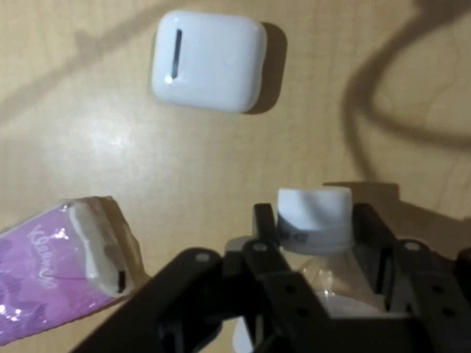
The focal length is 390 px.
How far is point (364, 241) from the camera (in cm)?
15.5
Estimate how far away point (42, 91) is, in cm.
22.1
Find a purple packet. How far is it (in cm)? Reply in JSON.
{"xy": [40, 275], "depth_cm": 19.8}
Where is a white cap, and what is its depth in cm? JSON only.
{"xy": [314, 210], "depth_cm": 15.5}
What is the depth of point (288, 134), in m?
0.194
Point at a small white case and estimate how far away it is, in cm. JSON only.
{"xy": [210, 45], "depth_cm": 17.6}
